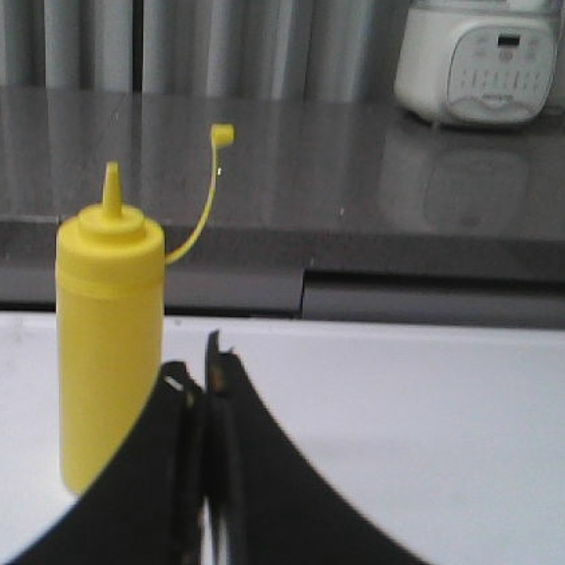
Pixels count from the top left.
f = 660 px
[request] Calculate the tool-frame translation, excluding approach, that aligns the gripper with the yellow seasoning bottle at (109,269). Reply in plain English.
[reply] It's 4.8 cm to the left and 7.5 cm down in the gripper's frame.
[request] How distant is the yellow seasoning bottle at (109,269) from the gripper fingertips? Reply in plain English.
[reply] About 24.3 cm.
